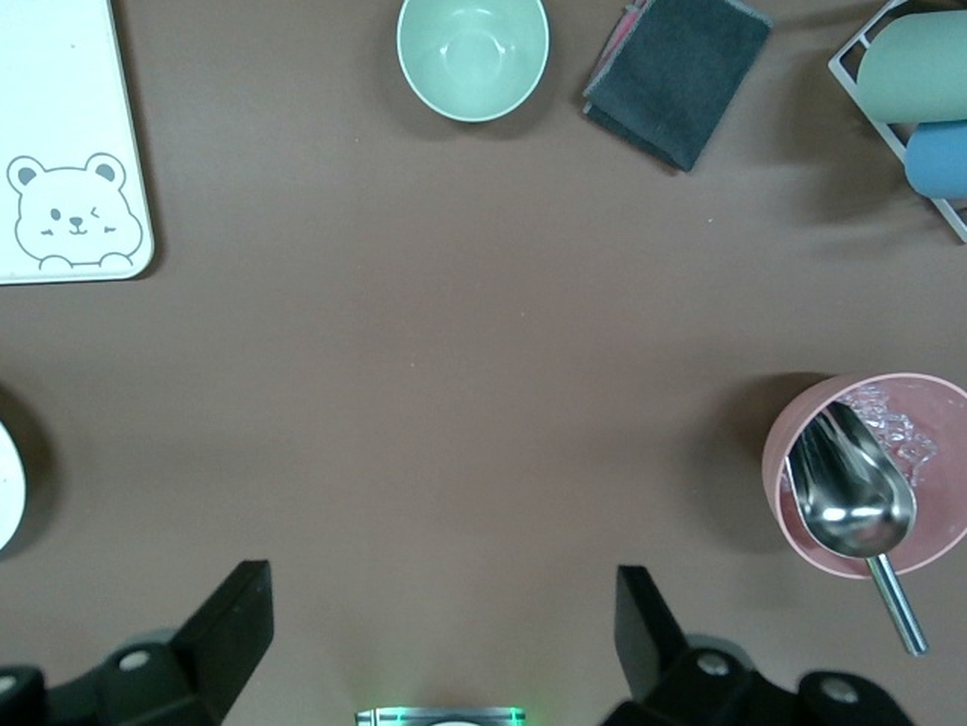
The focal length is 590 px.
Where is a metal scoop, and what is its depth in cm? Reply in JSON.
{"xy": [869, 484], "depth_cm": 52.9}
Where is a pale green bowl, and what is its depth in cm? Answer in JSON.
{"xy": [470, 52], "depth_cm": 49.6}
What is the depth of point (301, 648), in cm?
64.6
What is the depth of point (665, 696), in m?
0.096
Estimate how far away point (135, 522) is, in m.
0.607
